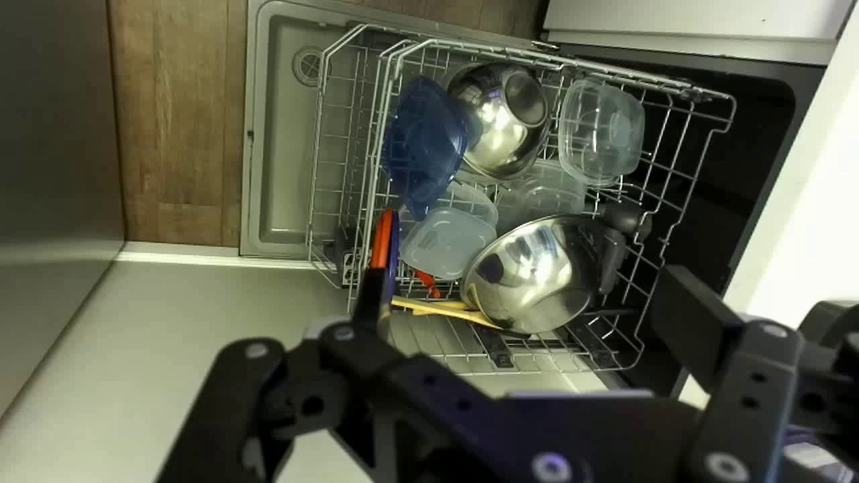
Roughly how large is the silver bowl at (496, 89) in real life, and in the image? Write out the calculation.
True size ≈ 17.8 cm
Edge pixels: (489, 64), (516, 176)
Size in the image = √((516 - 489)² + (176 - 64)²) = 115 px
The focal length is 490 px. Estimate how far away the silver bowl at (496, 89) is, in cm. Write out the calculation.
Distance = focal length × true size / size in the image = 490 × 17.8 / 115 = 75.8 cm
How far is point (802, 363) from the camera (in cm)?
11.2
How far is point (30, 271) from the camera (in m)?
0.75
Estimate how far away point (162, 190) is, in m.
1.24
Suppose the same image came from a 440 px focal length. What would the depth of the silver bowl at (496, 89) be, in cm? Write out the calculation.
Distance = focal length × true size / size in the image = 440 × 17.8 / 115 = 68.1 cm
